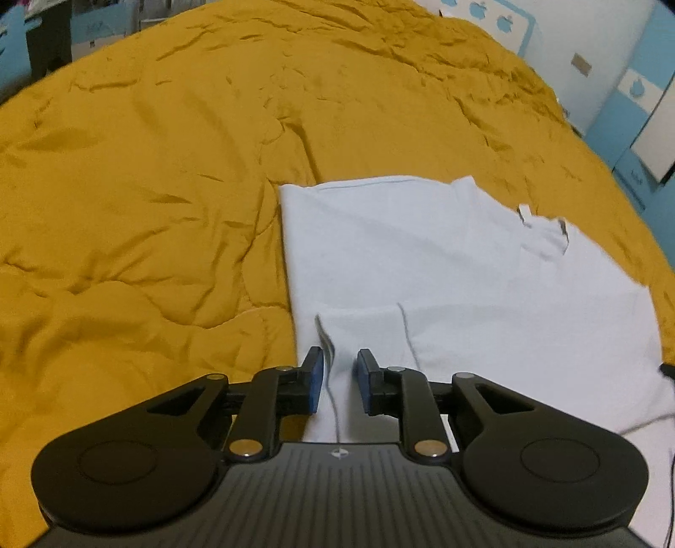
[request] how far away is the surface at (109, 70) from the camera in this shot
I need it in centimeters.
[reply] 31.8 centimeters.
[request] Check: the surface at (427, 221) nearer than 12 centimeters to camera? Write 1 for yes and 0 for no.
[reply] 0
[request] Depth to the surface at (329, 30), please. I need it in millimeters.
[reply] 700 millimeters.
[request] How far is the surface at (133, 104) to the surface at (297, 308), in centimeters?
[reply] 32.3 centimeters.
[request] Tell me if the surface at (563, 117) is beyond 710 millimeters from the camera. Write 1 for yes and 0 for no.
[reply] 1
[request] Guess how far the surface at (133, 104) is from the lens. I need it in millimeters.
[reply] 266 millimeters.
